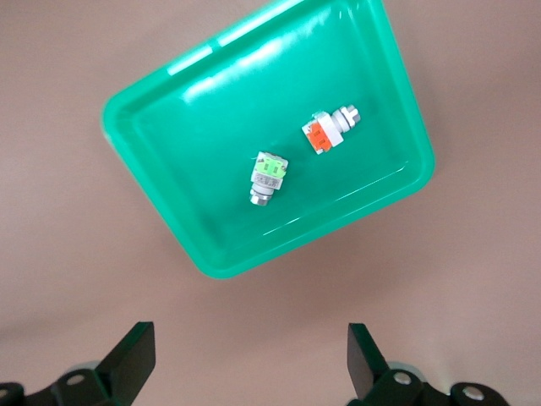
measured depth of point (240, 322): 50.3 cm.
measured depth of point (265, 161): 39.1 cm.
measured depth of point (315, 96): 38.6 cm.
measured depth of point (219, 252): 45.3 cm.
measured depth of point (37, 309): 48.8 cm.
